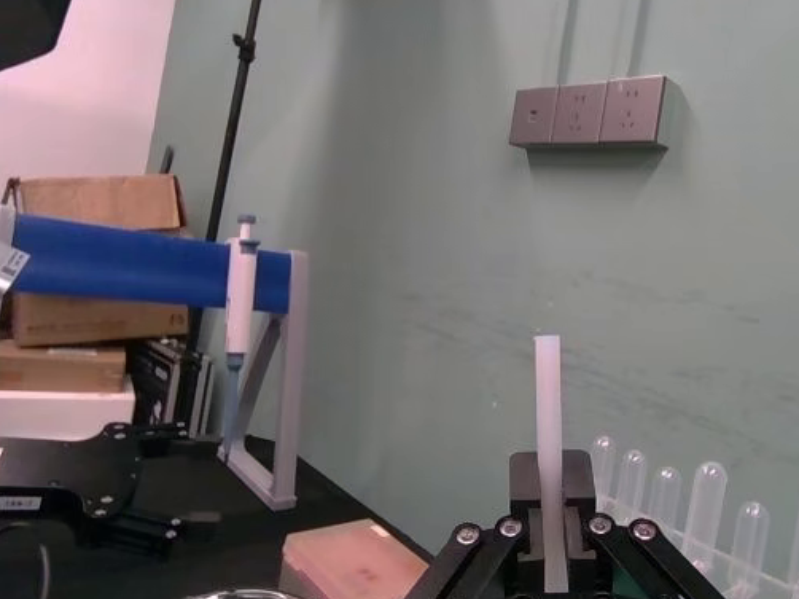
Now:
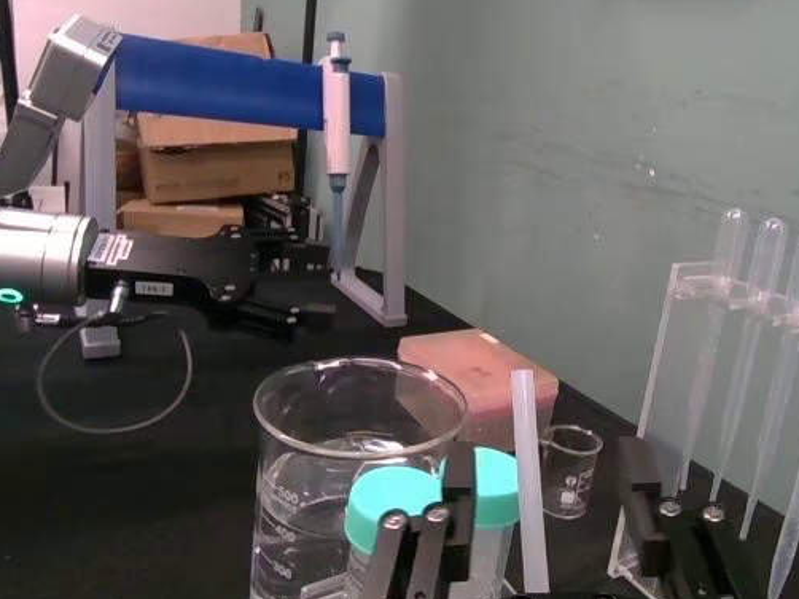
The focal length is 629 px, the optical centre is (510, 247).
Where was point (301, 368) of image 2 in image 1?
out of view
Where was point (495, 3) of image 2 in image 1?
[405, 174]
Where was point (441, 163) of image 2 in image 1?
[344, 319]
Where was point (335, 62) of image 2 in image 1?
[243, 244]
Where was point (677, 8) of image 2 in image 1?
[569, 198]
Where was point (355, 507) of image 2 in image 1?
out of view
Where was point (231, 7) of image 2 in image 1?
[140, 143]
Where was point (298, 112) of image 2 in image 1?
[200, 290]
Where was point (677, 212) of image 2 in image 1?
[570, 385]
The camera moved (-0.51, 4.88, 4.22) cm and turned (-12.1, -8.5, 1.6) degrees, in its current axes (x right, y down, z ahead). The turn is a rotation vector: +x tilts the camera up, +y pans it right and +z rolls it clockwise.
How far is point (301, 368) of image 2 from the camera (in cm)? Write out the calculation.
In image 1: out of view, so can't triangulate
Depth: about 30.6 cm
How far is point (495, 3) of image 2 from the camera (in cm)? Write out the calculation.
In image 1: (405, 174)
Lens distortion: small
Without the rotation = (405, 174) rotated by (12.1, 8.5, -1.6) degrees = (493, 38)
Parallax in y = 38 - 3 = 35 px
Pixels from centre = 38 - 247 = -209 px
Depth = (focal length * move down - pixels from centre * move ahead) / parallax = (629 * 4.88 - (-209) * 4.22) / 35 = (3069.52 - (-881.98)) / 35 = 3951.5 / 35 = 112.9 cm
